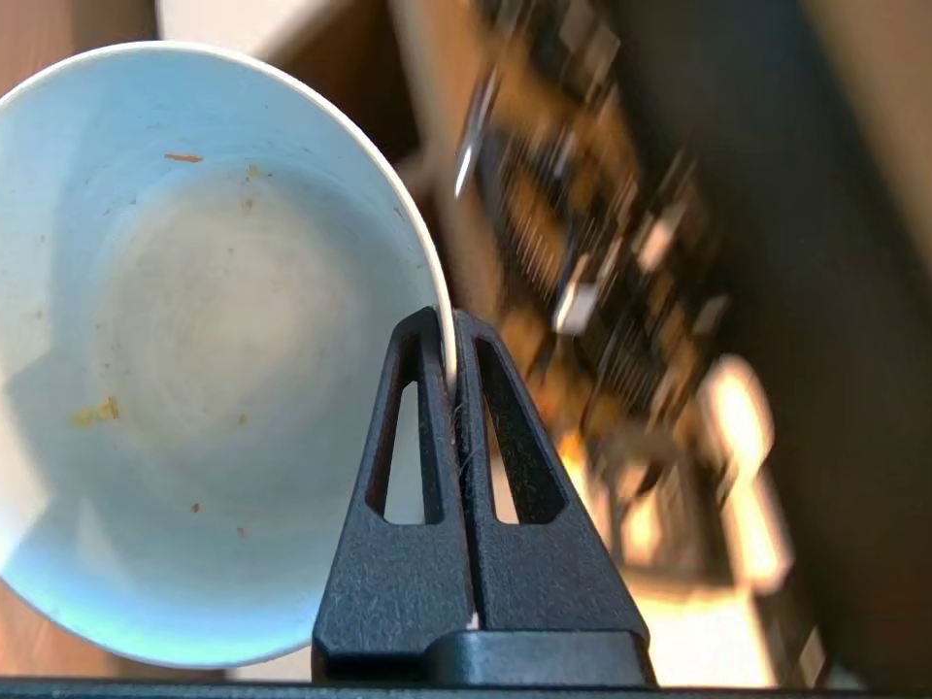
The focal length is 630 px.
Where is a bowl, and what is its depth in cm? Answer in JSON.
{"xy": [174, 263], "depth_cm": 17.4}
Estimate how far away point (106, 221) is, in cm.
16.4
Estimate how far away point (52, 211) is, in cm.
15.4
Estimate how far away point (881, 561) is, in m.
0.565
